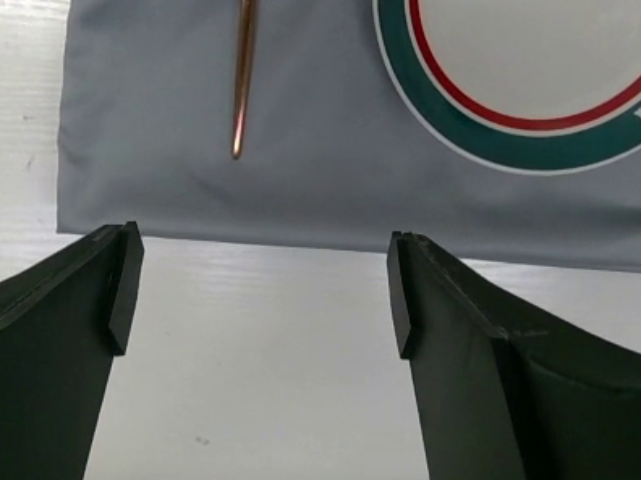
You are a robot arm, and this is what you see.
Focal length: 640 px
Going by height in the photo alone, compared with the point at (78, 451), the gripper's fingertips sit higher.
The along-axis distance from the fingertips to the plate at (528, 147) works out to 0.151 metres.
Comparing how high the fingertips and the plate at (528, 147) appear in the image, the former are lower.
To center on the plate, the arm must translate right.
